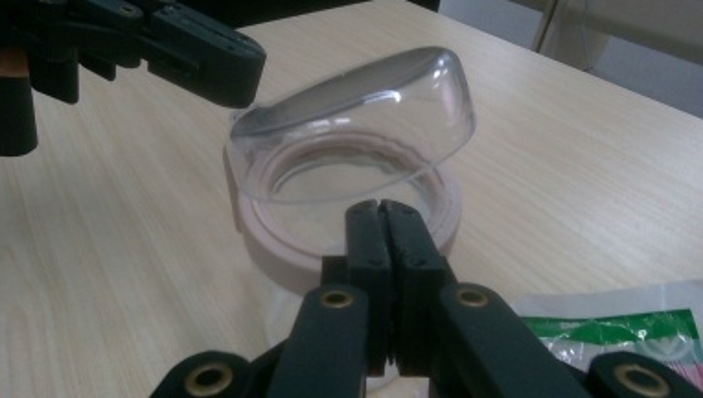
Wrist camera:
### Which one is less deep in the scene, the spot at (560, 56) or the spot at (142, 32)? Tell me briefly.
Looks like the spot at (142, 32).

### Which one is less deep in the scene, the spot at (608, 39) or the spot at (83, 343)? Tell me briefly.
Looks like the spot at (83, 343).

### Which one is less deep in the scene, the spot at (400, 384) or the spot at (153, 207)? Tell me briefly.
Looks like the spot at (400, 384).

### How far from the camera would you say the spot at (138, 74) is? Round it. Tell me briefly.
Depth: 15 inches.

